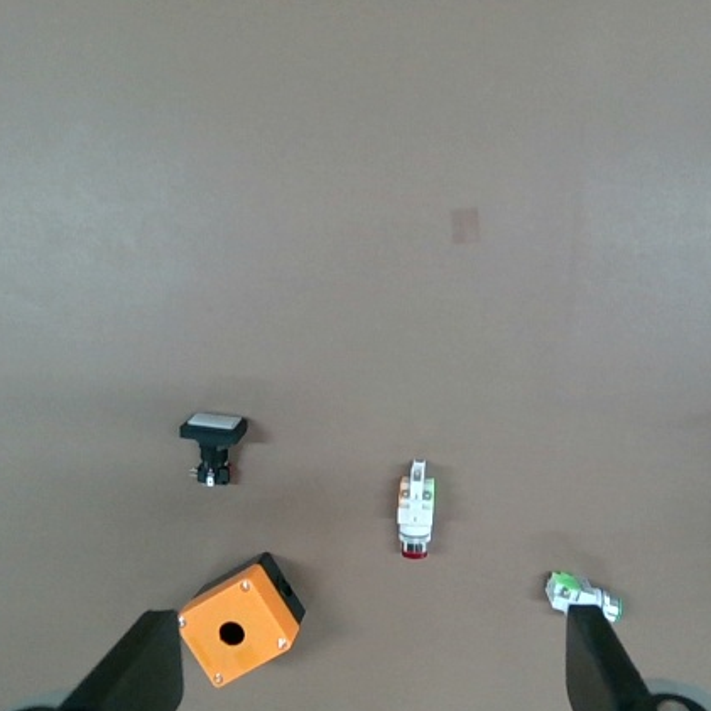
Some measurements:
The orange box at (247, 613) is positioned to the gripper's left.
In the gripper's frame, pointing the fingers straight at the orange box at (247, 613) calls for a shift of 5.2 inches to the left and 6.6 inches down.
